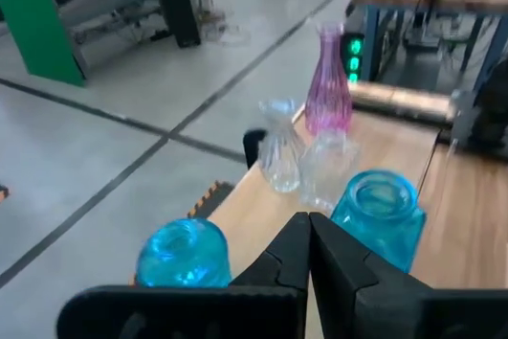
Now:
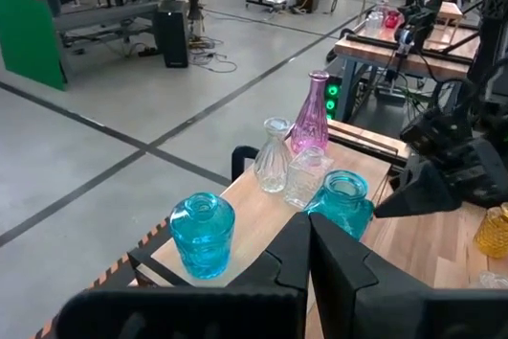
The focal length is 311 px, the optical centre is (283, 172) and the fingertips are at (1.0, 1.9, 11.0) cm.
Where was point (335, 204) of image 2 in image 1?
[369, 225]
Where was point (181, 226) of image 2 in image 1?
[155, 271]
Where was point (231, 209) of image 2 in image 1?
[221, 236]
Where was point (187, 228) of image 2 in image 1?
[164, 271]
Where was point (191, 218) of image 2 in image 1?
[166, 262]
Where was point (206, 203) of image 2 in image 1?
[183, 239]
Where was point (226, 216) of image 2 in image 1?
[214, 248]
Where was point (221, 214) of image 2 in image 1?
[206, 245]
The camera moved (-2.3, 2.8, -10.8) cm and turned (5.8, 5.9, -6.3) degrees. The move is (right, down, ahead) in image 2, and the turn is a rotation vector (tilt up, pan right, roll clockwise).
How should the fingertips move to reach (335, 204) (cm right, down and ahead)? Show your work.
Same point in image 1: (369, 225)
Lens distortion: small
With the camera's turn undone = (369, 225) rotated by (-5.8, -5.9, 6.3) degrees = (329, 264)
Disparity in y = 264 - 204 = 60 px
Pixels from centre = 264 - 172 = 92 px
Depth = (focal length * move down - pixels from centre * move ahead) / disparity = (311 * 2.8 - 92 * (-10.8)) / 60 = (870.8 - (-993.6)) / 60 = 1864.4 / 60 = 31.1 cm
Right of the camera = (x - centre x) * depth / focal length = (335 - 283) * 31.1 / 311 = 5.2 cm
Down from the camera = (y - centre y) * depth / focal length = (204 - 172) * 31.1 / 311 = 3.2 cm
Offset = (right, down, depth) - fingertips = (5.2, 3.2, 31.1) - (1.0, 1.9, 11.0) = (4.2, 1.3, 20.1) cm
If I closed now, would that point be between the fingertips? no
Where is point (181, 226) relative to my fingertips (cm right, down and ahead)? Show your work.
Same point in image 1: (155, 271)
Lens distortion: small
With the camera's turn undone = (155, 271) rotated by (-5.8, -5.9, 6.3) degrees = (97, 295)
Disparity in x = 97 - 181 = -84 px
Pixels from centre = 97 - 283 = -186 px
Depth = (focal length * move right - pixels from centre * move ahead) / disparity = (311 * (-2.3) - (-186) * (-10.8)) / (-84) = (-715.3 - 2008.8) / (-84) = -2724.1 / (-84) = 32.4 cm
Right of the camera = (x - centre x) * depth / focal length = (181 - 283) * 32.4 / 311 = -10.6 cm
Down from the camera = (y - centre y) * depth / focal length = (226 - 172) * 32.4 / 311 = 5.6 cm
Offset = (right, down, depth) - fingertips = (-10.6, 5.6, 32.4) - (1.0, 1.9, 11.0) = (-11.6, 3.7, 21.4) cm
If I closed now, would that point be between the fingertips? no
